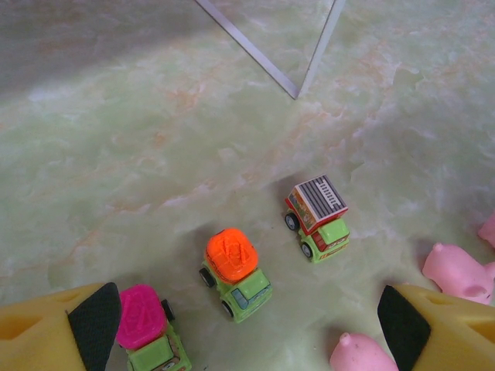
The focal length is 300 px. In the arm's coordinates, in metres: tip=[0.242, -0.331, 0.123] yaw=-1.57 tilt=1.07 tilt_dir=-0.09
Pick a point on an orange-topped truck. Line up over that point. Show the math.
Orange-topped truck: at (230, 270)
Spot straight below the gripper: (222, 324)
Offset right in the image ≈ 0.000 m
Offset up in the image ≈ 0.024 m
Image right, in the arm's axes = (cos(yaw), sin(yaw)) = (cos(-1.57), sin(-1.57)) = (0.001, -1.000)
Image up, in the arm's axes = (-sin(yaw), cos(yaw)) = (1.000, 0.001)
Move = offset right × image right + offset up × image up = 0.000 × (0.001, -1.000) + 0.024 × (1.000, 0.001) = (0.024, 0.000) m
New position = tip + move = (0.242, -0.331) + (0.024, 0.000) = (0.266, -0.331) m
Length of the move = √(0.024² + 0.000²) = 0.024 m
Lined up already (within 0.02 m)? 0.024 ≥ 0.02, so no
